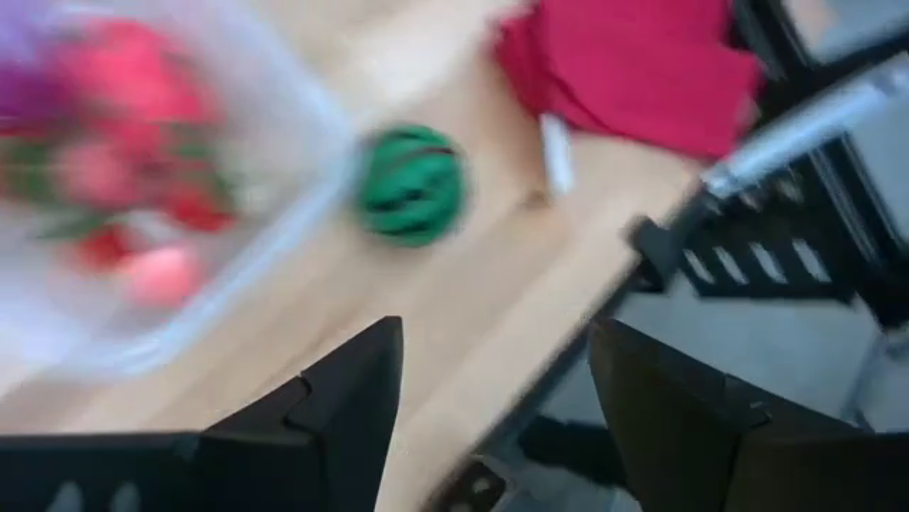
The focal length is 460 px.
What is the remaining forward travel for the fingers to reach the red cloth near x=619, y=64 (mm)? About 262 millimetres along the axis.
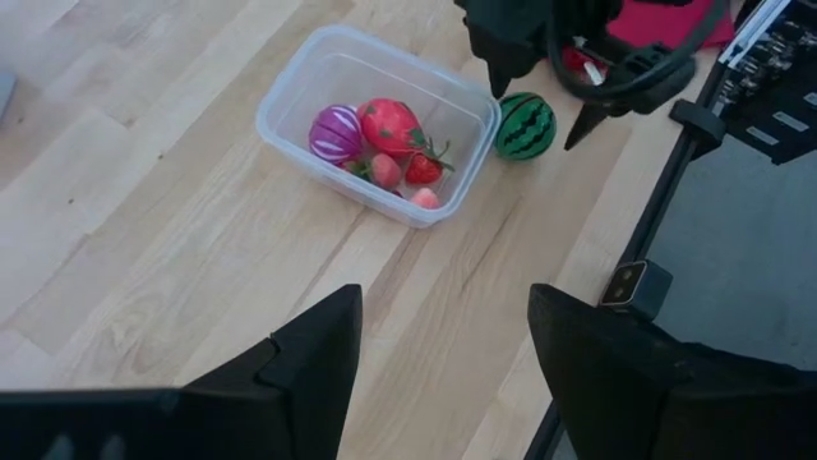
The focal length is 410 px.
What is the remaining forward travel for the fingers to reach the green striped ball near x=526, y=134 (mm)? About 274 millimetres along the axis.
